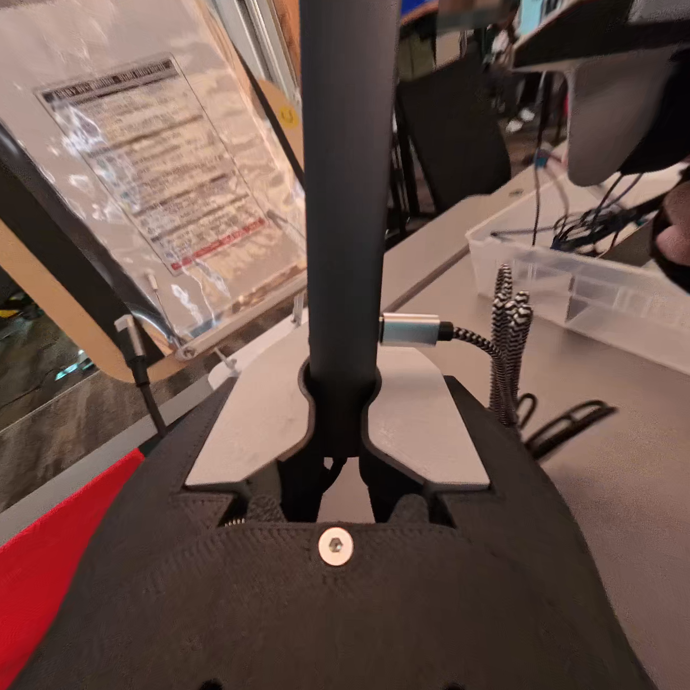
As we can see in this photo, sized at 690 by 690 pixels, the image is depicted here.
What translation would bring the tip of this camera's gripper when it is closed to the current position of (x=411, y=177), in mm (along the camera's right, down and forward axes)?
(549, -1369, 2236)

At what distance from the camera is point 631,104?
0.12 meters

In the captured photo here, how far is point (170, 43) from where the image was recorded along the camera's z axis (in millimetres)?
287

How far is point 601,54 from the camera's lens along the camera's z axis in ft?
0.33

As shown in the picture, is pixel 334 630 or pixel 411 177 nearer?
pixel 334 630

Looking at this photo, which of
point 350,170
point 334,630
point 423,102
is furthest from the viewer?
point 423,102

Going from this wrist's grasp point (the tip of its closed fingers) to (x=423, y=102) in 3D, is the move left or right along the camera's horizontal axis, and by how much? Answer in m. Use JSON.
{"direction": "right", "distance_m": 0.219}

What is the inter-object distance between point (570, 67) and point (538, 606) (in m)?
0.17

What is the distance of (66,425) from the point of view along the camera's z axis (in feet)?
6.15

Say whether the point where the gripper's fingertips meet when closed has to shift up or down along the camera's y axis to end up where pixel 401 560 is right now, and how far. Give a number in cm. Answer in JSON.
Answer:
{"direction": "down", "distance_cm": 4.5}

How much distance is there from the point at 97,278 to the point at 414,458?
13.85 inches

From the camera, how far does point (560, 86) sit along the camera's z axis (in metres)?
3.21

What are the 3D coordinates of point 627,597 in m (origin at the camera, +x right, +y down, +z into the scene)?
(0.186, 0.166, 0.191)

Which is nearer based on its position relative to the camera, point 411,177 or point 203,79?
point 203,79

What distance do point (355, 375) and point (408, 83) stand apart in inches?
39.34

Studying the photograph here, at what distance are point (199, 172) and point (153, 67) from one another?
9.5 centimetres

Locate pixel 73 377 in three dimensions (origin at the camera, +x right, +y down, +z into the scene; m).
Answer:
(-2.235, 0.264, 2.380)

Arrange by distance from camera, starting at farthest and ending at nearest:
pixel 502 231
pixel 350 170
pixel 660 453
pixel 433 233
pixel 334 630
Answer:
pixel 433 233
pixel 502 231
pixel 660 453
pixel 350 170
pixel 334 630

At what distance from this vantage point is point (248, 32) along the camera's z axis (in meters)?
3.43

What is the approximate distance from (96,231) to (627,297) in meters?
0.52

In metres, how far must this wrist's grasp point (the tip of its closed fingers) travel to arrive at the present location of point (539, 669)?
0.12

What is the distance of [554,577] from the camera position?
0.05 m

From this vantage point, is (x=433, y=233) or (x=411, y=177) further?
(x=411, y=177)

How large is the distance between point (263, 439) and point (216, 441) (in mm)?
12

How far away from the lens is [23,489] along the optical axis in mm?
1545

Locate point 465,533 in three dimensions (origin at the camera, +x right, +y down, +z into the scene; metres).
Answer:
(0.023, 0.036, 0.055)

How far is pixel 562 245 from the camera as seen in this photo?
0.45 meters
